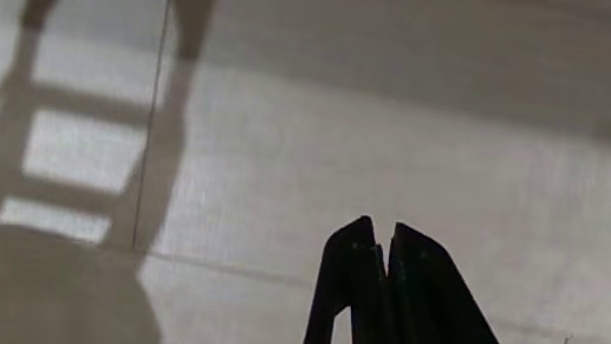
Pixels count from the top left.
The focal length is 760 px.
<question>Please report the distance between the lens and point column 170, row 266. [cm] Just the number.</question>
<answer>48.6</answer>
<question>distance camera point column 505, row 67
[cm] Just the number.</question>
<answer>45.3</answer>
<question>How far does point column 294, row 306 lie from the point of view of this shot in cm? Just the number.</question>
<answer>47.8</answer>
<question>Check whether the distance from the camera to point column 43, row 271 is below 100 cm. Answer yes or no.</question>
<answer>yes</answer>
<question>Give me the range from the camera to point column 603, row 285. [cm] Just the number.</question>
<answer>45.4</answer>
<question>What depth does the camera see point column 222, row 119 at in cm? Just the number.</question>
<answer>47.6</answer>
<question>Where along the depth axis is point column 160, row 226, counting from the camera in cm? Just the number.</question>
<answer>48.6</answer>
